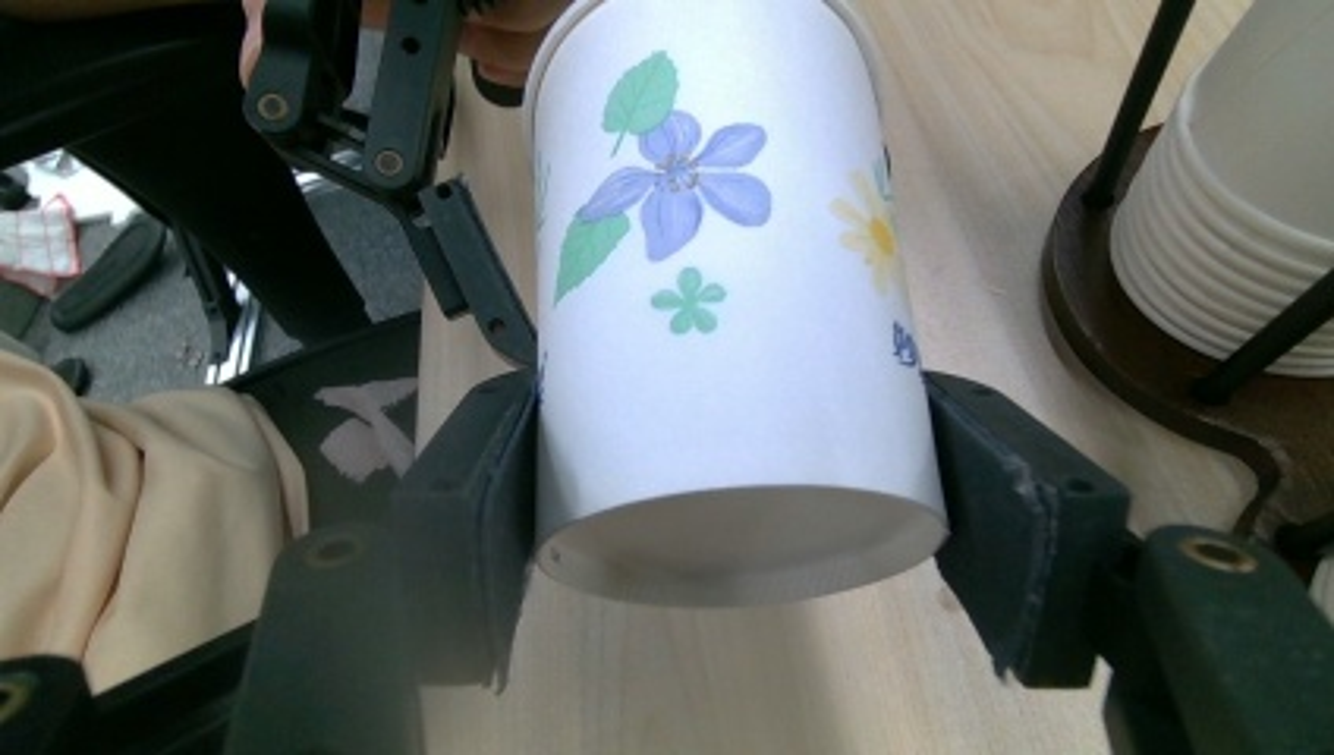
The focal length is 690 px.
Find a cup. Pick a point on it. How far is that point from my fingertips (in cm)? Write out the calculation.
Where the fingertips would meet: pixel (719, 416), depth ≈ 11.2 cm
Cup: pixel (725, 316), depth ≈ 7.4 cm
Ahead = object depth − fingertip depth = 7.4 − 11.2 = -3.8 cm
Right of the fingertips ≈ -0.2 cm
Down from the fingertips ≈ -1.3 cm
Distance = √(ahead² + right² + down²) = √((-3.8)² + (-0.2)² + (-1.3)²) = 4.0 cm
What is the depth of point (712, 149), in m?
0.08
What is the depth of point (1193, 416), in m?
0.17
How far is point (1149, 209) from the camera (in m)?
0.17
